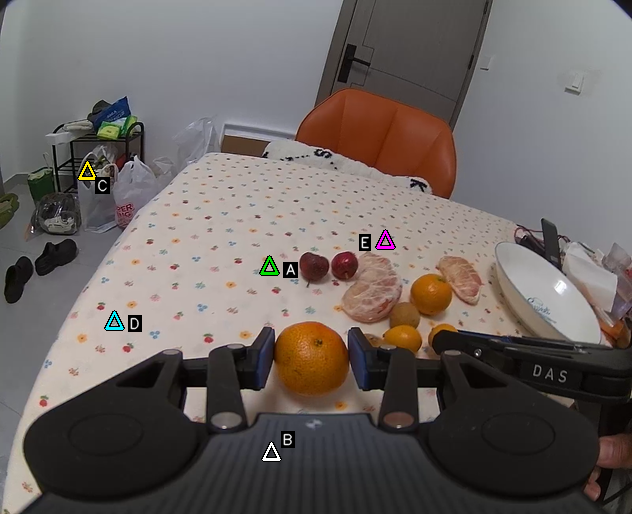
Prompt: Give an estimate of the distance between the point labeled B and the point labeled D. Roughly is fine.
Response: 18 centimeters

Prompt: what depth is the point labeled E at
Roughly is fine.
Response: 35 centimeters

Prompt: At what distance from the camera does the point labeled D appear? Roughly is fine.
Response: 17 centimeters

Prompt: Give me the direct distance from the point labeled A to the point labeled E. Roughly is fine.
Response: 16 centimeters

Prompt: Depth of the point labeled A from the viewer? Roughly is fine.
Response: 26 centimeters

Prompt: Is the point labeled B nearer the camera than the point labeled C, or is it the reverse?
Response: the point labeled B

